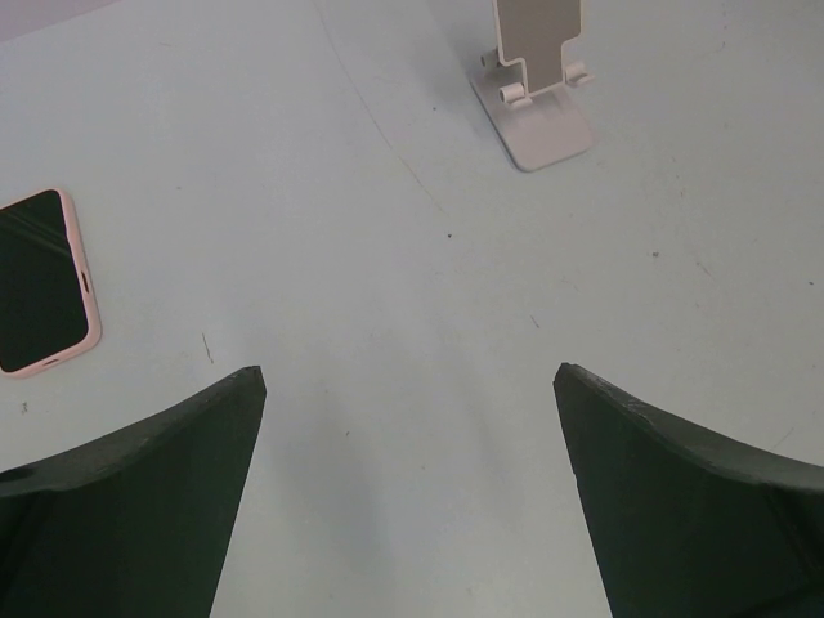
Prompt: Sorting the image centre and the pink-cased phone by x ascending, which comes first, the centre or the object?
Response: The object.

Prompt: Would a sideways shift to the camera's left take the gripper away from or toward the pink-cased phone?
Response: Toward.

